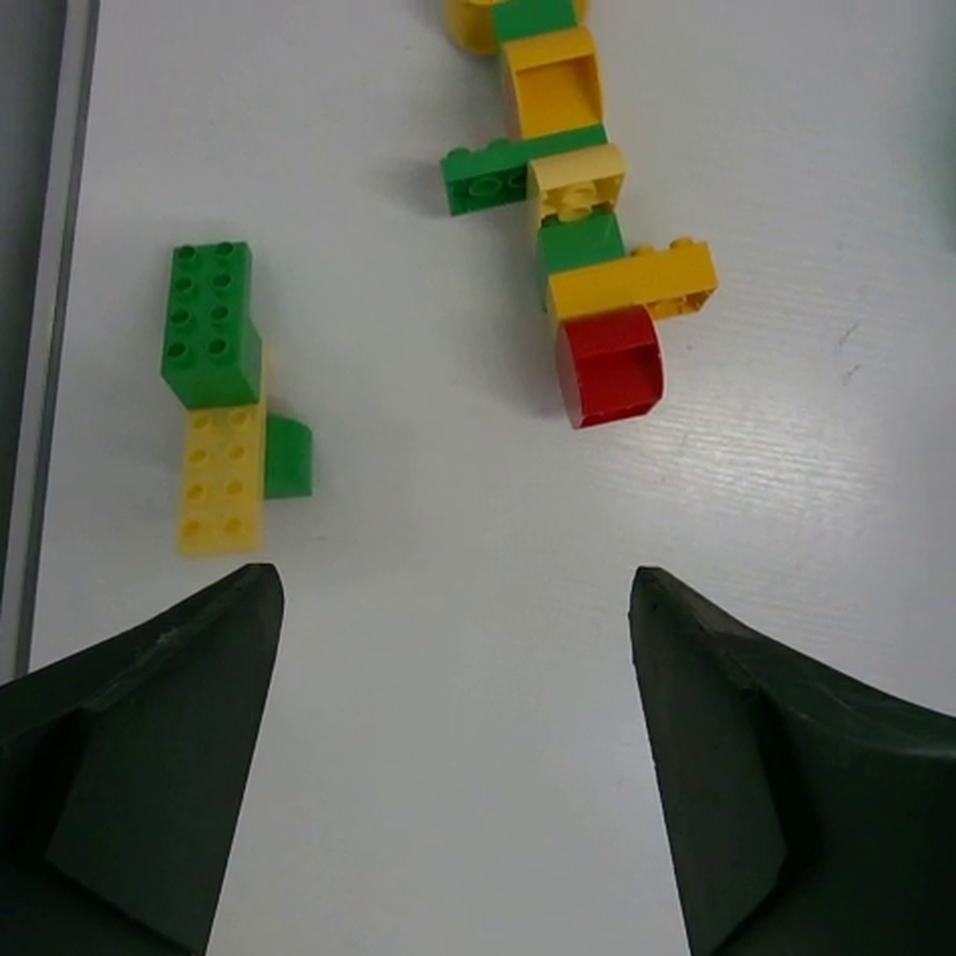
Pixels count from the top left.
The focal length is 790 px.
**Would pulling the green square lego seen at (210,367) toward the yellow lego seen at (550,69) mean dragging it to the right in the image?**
yes

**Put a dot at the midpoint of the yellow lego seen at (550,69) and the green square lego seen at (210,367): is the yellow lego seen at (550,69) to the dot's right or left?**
right

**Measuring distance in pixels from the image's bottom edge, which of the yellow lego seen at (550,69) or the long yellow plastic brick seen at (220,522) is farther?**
the yellow lego

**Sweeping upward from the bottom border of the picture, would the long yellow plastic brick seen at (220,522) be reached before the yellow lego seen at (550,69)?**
yes

